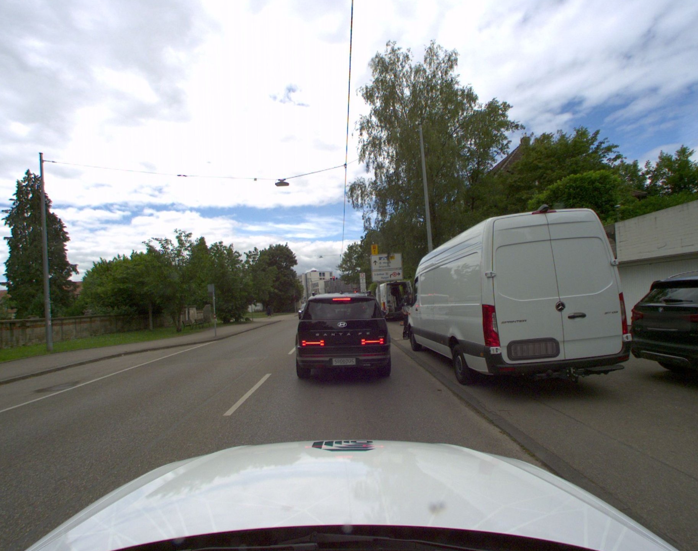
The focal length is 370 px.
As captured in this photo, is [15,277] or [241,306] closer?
[241,306]

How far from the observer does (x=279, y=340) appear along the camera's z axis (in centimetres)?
1504

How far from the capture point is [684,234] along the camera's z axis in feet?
33.9

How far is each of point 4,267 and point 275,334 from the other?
45.7 m

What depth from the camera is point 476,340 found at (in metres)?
5.54

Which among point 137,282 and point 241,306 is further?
point 241,306

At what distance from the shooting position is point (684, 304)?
518 centimetres

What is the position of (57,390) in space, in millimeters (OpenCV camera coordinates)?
(-6465, 2530, 7893)

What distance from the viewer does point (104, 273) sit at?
25111 millimetres

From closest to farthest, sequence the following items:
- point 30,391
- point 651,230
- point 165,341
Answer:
point 30,391 < point 651,230 < point 165,341

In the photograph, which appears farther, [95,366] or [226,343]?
[226,343]

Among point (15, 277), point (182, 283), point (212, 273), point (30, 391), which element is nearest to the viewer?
point (30, 391)

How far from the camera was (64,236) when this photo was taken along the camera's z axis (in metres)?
47.5

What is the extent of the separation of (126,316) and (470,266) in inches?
1134

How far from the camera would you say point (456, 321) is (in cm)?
637

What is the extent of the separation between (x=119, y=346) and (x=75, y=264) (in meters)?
41.6

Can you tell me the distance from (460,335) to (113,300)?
84.7ft

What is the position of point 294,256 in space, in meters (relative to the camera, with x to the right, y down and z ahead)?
(-9.01, -2.92, 61.10)

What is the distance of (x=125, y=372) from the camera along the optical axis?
32.4ft

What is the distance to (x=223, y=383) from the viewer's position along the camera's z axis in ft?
23.0

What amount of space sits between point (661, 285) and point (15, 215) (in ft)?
198

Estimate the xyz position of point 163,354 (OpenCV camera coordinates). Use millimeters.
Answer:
(-7127, 2996, 13862)

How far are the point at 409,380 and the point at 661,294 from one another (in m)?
4.25
